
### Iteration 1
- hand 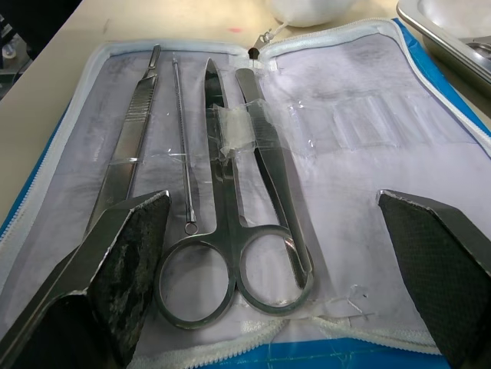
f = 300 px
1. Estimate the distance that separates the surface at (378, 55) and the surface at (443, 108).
roughly 4.9 cm
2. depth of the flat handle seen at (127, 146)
roughly 11.6 cm

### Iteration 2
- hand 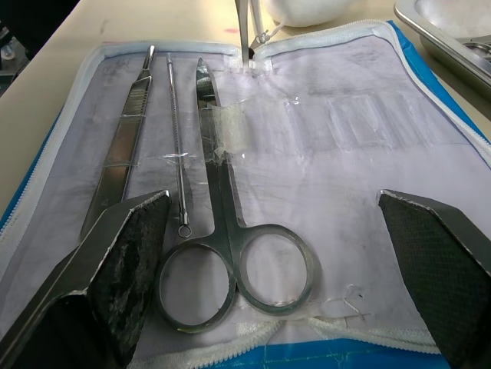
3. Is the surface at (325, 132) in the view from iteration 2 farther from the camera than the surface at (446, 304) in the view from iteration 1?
yes
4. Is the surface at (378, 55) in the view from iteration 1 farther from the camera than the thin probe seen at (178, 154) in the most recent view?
yes
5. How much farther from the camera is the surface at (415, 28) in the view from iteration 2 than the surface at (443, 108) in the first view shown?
4.5 cm
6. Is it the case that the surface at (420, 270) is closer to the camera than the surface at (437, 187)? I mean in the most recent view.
yes
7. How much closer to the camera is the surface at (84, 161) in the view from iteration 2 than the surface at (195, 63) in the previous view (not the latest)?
4.5 cm
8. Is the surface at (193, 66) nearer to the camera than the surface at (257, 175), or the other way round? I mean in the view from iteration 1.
the surface at (257, 175)
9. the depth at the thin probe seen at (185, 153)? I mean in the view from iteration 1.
roughly 11.6 cm
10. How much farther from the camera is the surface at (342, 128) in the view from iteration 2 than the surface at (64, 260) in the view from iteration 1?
5.6 cm
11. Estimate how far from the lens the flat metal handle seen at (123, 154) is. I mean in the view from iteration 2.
roughly 11.5 cm
